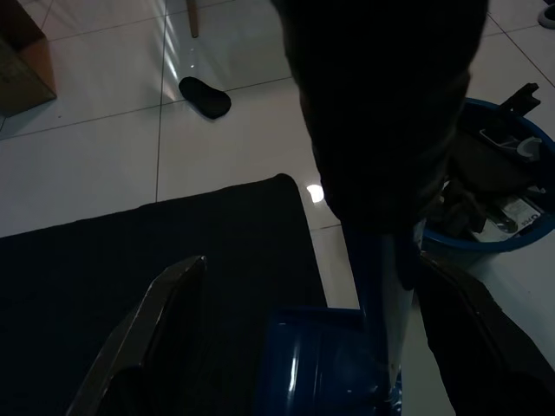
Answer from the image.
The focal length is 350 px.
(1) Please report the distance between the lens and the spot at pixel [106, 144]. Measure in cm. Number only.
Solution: 96.1
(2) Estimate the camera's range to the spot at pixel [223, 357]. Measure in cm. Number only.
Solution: 64.2
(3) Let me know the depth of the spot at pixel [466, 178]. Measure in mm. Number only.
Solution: 486
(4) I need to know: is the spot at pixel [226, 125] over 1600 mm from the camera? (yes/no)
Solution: no
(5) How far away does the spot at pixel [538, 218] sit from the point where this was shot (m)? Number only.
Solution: 0.494
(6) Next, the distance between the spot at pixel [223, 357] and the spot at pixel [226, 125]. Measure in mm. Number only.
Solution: 584
